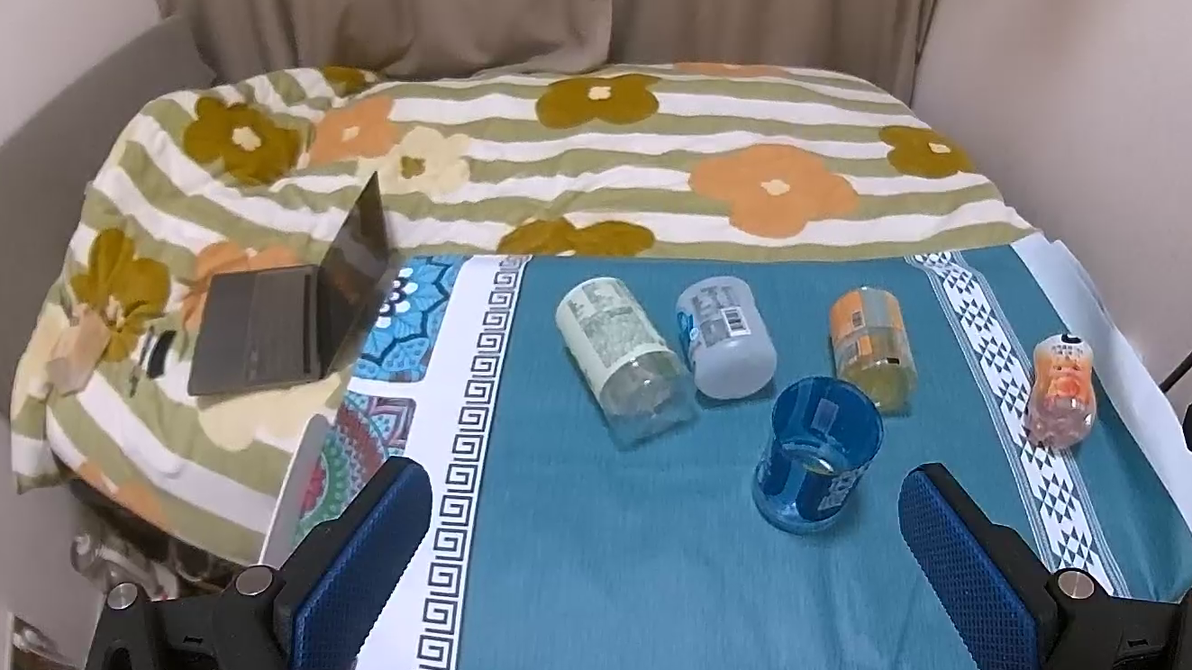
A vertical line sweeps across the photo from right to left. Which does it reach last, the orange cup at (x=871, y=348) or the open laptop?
the open laptop
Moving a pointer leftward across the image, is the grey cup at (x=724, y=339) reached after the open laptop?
no
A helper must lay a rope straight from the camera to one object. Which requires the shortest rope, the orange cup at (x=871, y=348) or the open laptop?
the orange cup
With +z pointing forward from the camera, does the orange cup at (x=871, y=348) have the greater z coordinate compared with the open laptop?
no
